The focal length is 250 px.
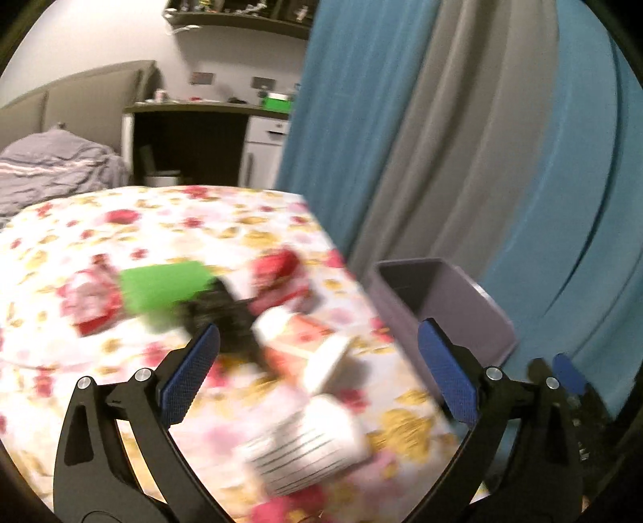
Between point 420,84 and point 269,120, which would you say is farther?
point 269,120

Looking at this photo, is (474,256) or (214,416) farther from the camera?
(474,256)

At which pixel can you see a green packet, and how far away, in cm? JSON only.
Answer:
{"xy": [161, 286], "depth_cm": 22.3}

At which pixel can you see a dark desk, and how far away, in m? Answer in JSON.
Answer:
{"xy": [201, 133], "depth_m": 1.179}

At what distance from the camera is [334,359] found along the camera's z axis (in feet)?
0.588

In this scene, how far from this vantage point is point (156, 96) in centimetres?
91.0

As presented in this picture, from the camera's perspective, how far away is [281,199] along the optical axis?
55.4 cm

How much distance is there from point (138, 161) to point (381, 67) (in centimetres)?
133.7

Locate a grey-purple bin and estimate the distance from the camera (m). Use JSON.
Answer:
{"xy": [474, 318], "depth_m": 0.387}

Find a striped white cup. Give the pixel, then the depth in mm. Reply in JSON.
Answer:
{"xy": [310, 447], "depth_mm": 122}

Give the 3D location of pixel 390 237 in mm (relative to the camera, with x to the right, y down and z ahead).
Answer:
(154, -40, 515)

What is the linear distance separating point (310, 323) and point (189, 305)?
11.2 cm

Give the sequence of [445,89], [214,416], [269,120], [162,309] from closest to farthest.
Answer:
[214,416]
[162,309]
[445,89]
[269,120]

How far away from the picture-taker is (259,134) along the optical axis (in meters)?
1.155

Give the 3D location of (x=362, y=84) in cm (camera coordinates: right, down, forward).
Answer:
(12.5, -49.5, 57.0)

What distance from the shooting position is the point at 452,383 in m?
0.071

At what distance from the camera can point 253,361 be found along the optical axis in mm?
218

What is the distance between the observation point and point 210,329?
3.90 inches

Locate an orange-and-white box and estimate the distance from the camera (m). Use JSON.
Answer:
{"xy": [302, 334], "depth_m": 0.199}

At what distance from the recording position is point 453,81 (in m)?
0.308

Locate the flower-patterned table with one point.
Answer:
(80,225)

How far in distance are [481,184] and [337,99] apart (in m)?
0.586

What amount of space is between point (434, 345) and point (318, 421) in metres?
0.098
